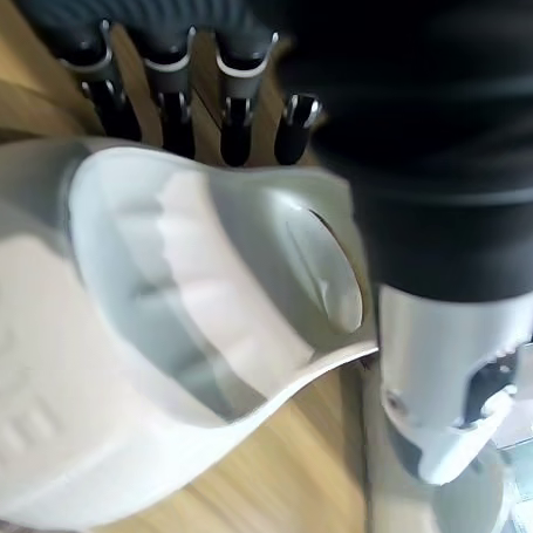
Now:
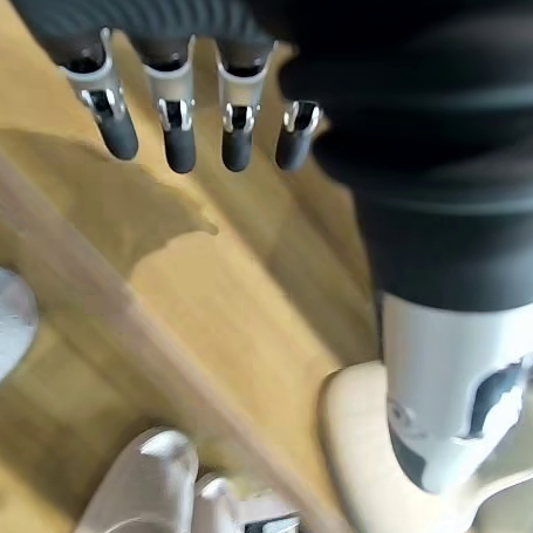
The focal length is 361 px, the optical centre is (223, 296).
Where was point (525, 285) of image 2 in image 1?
on the gripper
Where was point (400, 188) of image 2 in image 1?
on the gripper
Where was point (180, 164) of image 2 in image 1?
moved
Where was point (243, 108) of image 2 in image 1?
on the gripper
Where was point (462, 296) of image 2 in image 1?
on the gripper
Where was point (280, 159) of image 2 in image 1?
on the gripper
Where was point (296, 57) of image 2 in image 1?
on the gripper
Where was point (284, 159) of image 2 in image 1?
on the gripper
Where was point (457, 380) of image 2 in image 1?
on the gripper
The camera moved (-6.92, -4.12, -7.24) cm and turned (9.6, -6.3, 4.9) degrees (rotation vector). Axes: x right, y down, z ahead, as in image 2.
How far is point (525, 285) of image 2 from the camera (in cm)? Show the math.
Same point in image 1: it moves with the camera, so can't triangulate
Estimated depth ~ 6.3 cm
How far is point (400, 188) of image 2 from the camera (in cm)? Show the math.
Same point in image 1: it moves with the camera, so can't triangulate
Estimated depth ~ 5.9 cm
